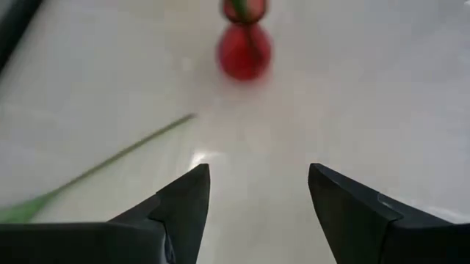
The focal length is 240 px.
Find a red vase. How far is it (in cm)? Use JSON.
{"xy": [244, 50], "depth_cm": 25.0}
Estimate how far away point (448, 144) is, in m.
0.295
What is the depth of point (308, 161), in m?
0.290
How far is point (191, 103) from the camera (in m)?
0.308
